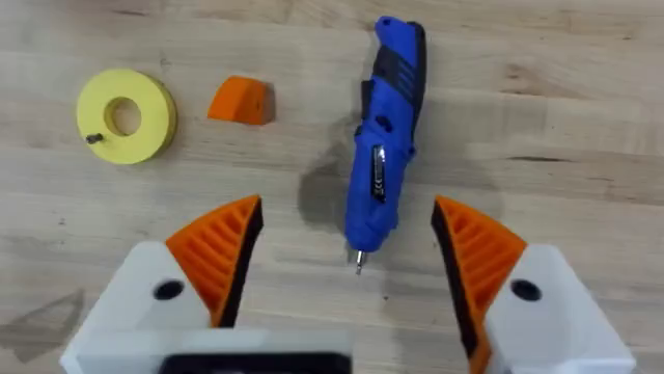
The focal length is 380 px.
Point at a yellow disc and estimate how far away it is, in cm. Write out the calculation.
Position in the image: (120, 83)
Endpoints: (77, 116), (175, 116)
Size in pixels = 175 - 77 = 98 px
Actual size: about 9.2 cm
Distance from the camera = focal length * actual size / size in pixels = 380 * 9.2 / 98 = 35.7 cm
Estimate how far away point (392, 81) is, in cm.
32.3
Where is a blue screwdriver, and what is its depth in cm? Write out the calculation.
Position in the image: (392, 91)
Endpoints: (369, 253), (402, 21)
Size in pixels = sqrt((402 - 369)^2 + (253 - 21)^2) = 234 px
Actual size: about 20.2 cm
Distance from the camera = focal length * actual size / size in pixels = 380 * 20.2 / 234 = 32.8 cm
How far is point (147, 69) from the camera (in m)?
0.37
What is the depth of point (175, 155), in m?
0.38
